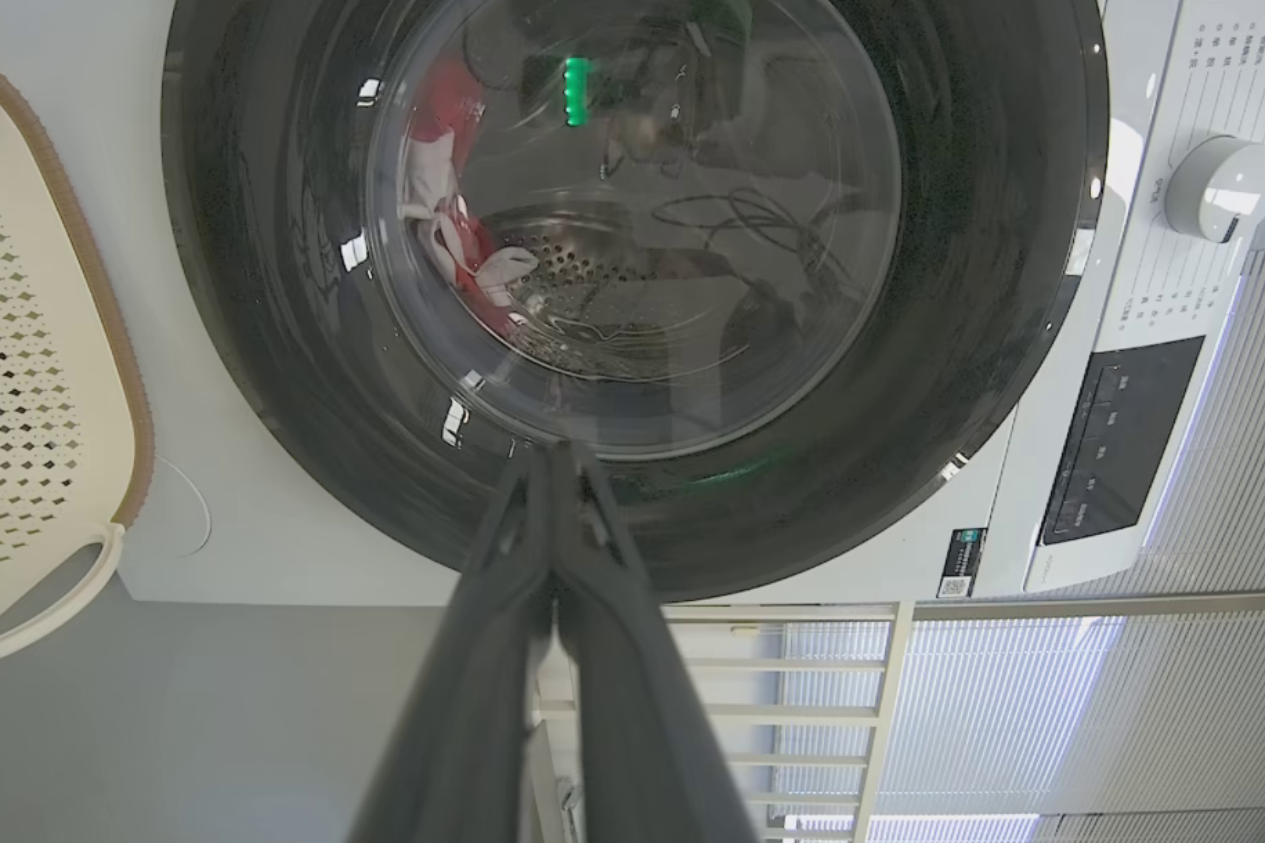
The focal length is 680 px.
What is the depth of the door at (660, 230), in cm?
32.2
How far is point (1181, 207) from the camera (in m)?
0.331
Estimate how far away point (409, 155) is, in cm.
37.5
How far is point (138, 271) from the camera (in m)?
0.395
